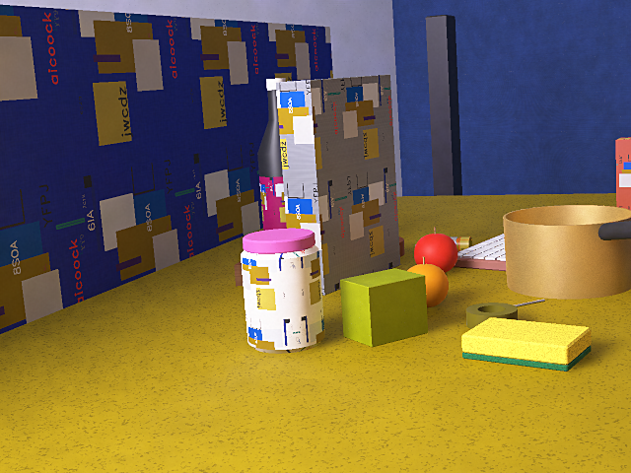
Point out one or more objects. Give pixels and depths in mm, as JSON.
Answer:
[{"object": "sponge", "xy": [527, 343], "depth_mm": 898}, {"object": "pot", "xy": [568, 251], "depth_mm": 1136}]

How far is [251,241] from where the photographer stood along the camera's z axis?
0.992 m

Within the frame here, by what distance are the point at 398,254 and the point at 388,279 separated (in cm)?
39.6

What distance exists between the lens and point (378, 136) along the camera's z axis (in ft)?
4.426

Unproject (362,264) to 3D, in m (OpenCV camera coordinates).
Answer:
(0.069, 0.041, 1.330)

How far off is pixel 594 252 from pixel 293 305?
40.3 centimetres

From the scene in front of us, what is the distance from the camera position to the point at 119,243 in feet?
4.631

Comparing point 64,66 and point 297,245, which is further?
point 64,66

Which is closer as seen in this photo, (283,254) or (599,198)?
(283,254)

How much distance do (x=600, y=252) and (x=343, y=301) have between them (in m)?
0.344

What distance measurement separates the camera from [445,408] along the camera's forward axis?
0.807 meters

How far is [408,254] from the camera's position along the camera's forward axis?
1498mm

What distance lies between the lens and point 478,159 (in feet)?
15.132

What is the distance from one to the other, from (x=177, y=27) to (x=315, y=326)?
76.2 centimetres

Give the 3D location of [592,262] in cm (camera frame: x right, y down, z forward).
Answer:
(34.7, 3.3, 113.6)

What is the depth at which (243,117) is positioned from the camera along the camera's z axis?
70.55 inches

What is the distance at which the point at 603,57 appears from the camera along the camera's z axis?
396.6 cm

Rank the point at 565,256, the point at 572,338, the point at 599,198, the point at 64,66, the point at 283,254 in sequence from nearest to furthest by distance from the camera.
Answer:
1. the point at 572,338
2. the point at 283,254
3. the point at 565,256
4. the point at 64,66
5. the point at 599,198
